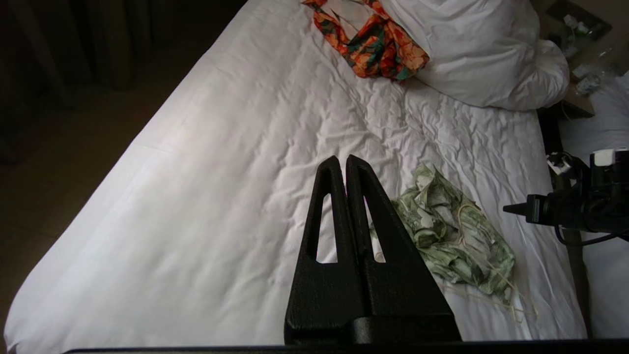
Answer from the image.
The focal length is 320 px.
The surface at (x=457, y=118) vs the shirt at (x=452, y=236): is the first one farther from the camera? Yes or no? yes
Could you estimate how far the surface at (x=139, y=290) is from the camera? around 50.1 cm
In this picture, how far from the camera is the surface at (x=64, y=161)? around 111.4 cm
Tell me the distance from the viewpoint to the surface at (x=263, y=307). around 55.7 cm
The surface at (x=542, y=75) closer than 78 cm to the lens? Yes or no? no
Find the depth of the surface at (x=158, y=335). around 48.6 cm
